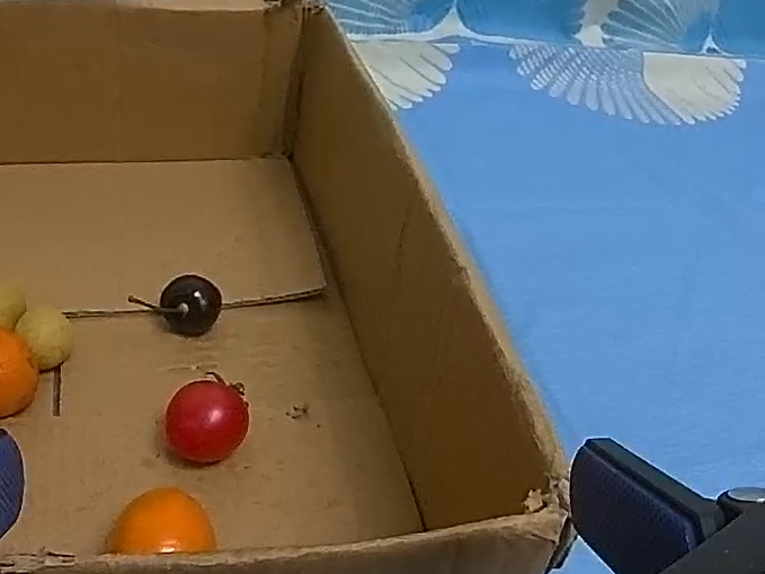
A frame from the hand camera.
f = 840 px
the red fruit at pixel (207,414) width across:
3.0 cm
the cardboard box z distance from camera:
47.6 cm
